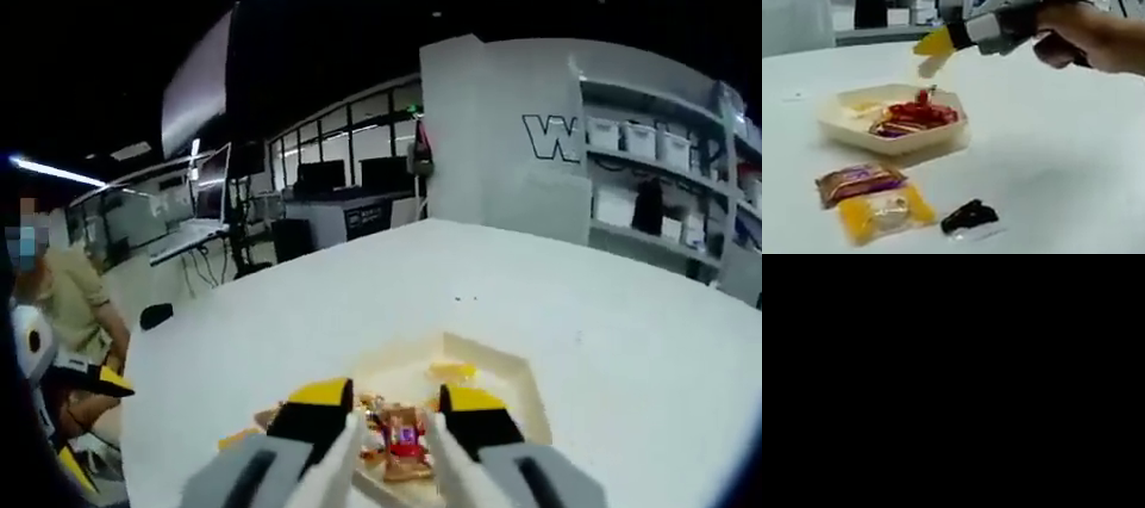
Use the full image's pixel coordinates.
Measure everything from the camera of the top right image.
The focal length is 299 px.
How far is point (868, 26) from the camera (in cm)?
242.5
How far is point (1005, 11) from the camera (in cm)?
25.5
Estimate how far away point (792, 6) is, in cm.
106.2
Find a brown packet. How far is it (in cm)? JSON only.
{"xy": [860, 181], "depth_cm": 28.1}
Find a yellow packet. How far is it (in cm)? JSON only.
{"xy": [887, 215], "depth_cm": 24.3}
